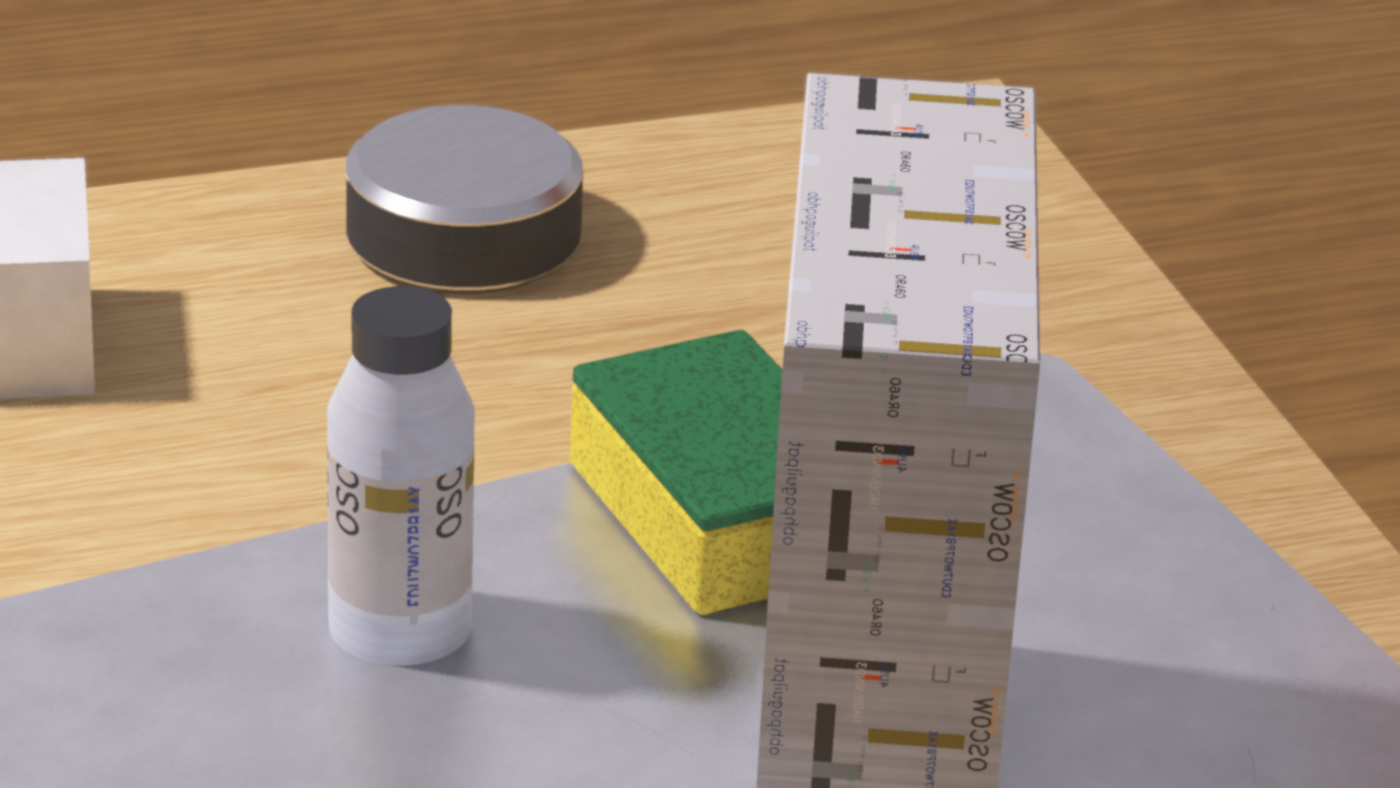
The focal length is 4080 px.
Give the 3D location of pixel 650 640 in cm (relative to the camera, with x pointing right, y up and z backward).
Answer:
(-1.5, -7.7, -126.7)

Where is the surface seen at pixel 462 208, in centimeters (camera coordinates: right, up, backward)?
(-8.3, 6.5, -142.6)

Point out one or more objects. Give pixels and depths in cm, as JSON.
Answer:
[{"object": "bottle", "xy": [400, 484], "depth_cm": 121.5}, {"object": "sponge", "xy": [687, 459], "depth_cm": 128.6}]

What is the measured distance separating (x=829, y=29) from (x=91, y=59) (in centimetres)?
63.9

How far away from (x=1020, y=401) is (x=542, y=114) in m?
2.376

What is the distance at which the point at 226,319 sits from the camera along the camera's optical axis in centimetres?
142.3

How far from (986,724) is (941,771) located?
20mm

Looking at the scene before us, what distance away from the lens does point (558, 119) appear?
339.6 cm

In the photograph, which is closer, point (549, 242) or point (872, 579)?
point (872, 579)

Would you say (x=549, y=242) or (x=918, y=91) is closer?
(x=918, y=91)

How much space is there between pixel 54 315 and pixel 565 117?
80.87 inches

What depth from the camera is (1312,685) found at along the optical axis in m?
1.262

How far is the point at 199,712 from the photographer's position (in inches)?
48.25

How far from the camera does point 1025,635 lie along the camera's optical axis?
127.8 centimetres

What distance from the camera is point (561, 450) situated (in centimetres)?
136.0

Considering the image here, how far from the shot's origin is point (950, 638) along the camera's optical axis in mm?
1089

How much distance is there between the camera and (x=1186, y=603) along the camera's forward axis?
1.297m

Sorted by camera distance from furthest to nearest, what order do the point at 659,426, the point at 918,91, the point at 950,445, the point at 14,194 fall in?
the point at 14,194 → the point at 659,426 → the point at 918,91 → the point at 950,445
